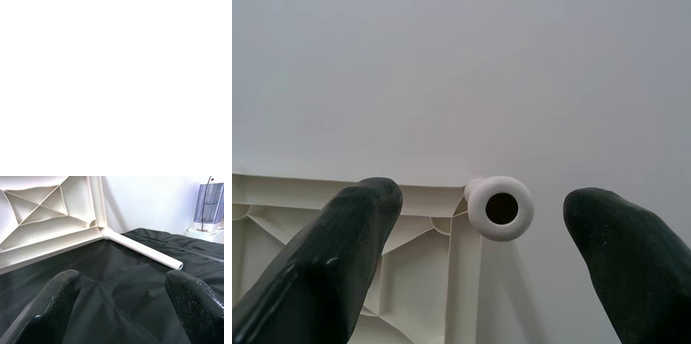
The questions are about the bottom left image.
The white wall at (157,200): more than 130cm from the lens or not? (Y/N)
N
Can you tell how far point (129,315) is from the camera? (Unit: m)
It's 0.252m away.
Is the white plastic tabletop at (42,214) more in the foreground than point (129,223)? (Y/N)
Y
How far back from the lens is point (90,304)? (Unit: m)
The depth is 0.285m.
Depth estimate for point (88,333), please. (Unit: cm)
Depth: 22.7cm.
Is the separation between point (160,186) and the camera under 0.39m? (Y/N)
N
